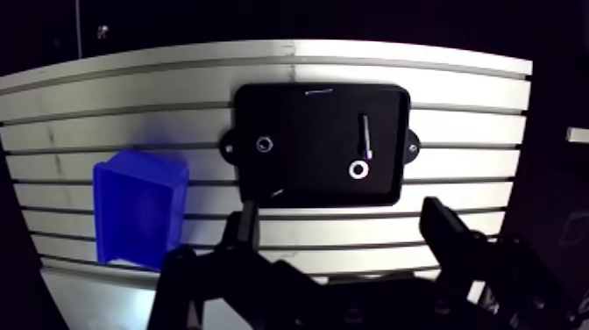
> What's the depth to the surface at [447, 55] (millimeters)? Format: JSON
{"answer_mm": 354}
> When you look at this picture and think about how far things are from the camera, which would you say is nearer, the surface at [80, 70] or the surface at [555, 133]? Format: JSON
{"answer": "surface at [80, 70]"}
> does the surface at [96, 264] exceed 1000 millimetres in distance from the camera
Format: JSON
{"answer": false}
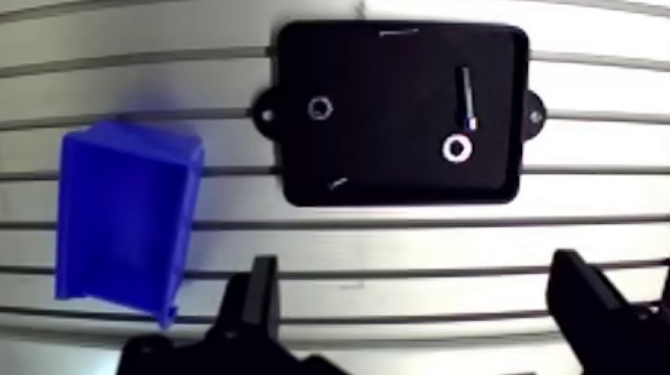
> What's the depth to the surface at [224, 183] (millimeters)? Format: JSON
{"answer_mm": 476}
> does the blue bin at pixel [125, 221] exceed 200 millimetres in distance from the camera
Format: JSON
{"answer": true}
